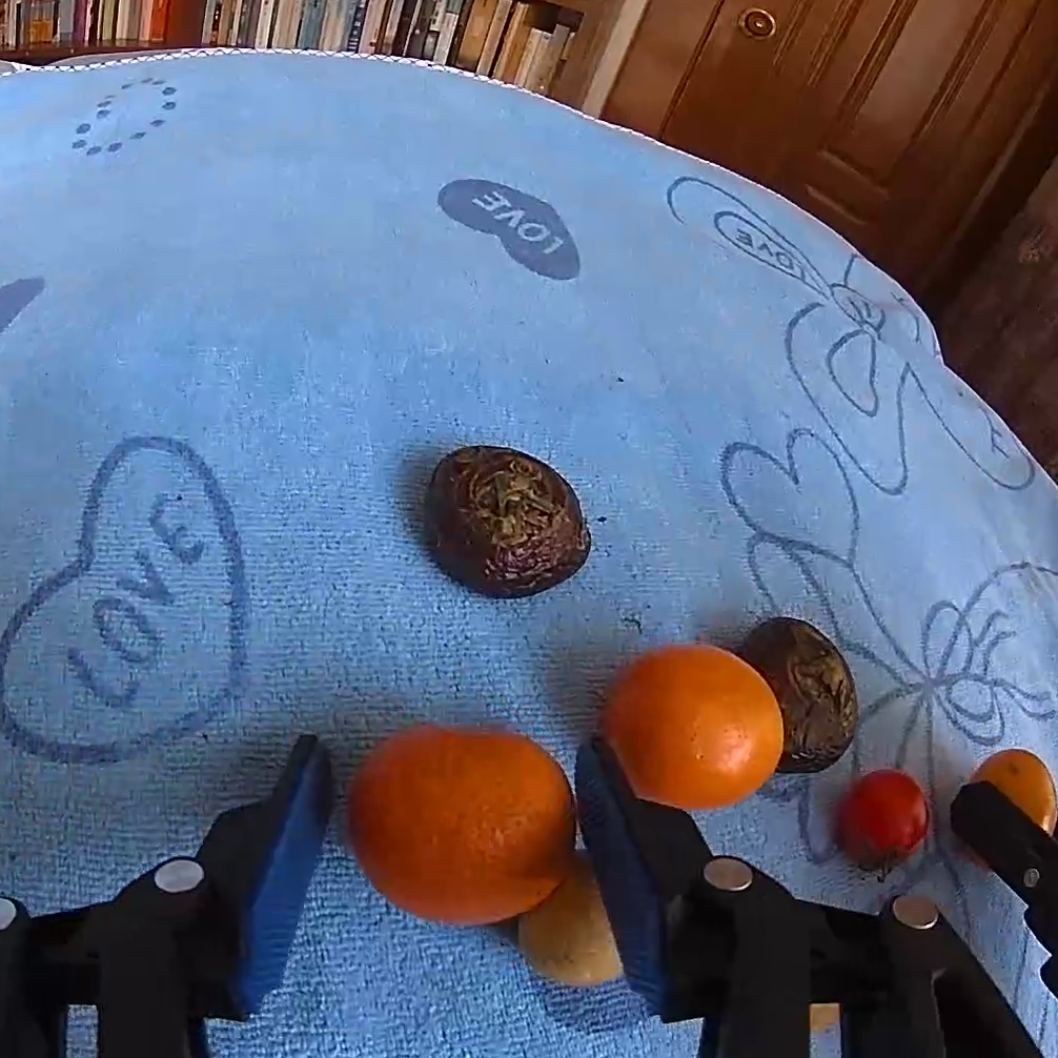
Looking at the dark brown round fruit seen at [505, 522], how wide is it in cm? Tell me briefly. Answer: I'd put it at 3.7 cm.
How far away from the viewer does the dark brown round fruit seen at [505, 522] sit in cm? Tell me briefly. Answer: The depth is 14.6 cm.
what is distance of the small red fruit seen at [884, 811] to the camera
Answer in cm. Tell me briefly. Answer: Approximately 13.5 cm.
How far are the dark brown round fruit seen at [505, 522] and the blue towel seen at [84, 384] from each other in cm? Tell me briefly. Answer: Roughly 12.2 cm.
